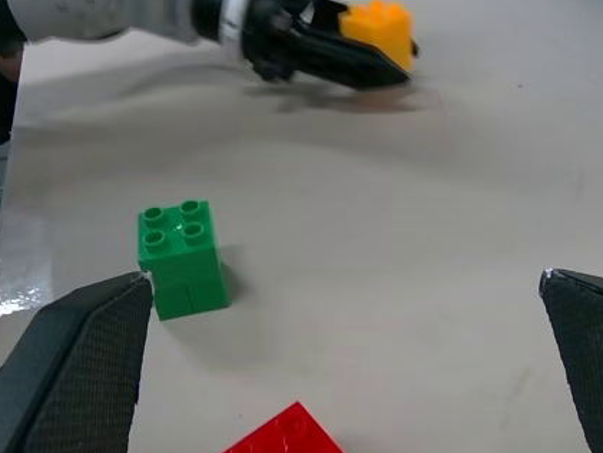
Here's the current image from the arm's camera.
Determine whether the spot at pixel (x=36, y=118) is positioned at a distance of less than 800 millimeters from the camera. yes
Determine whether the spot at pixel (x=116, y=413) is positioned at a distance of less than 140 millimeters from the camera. yes
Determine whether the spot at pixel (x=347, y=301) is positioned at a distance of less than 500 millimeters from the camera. yes
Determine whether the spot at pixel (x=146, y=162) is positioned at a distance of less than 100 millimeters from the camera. no
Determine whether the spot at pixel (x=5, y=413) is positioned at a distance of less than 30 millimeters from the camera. no
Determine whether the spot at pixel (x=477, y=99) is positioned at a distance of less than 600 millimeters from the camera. yes
